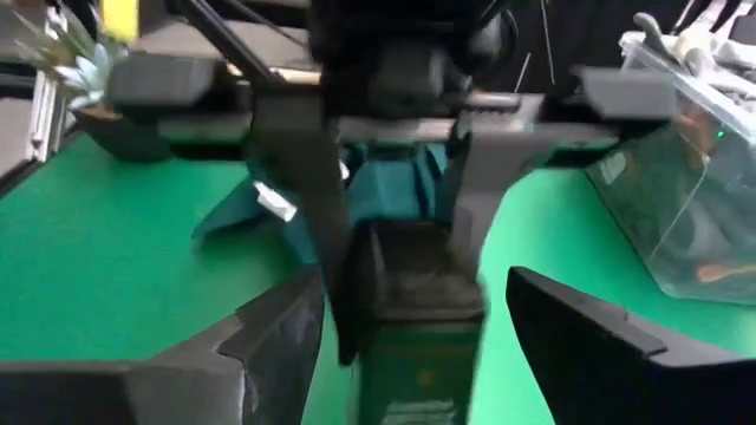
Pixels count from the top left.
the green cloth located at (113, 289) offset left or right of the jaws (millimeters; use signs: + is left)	207
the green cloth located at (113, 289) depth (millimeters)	275
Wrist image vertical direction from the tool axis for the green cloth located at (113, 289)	down
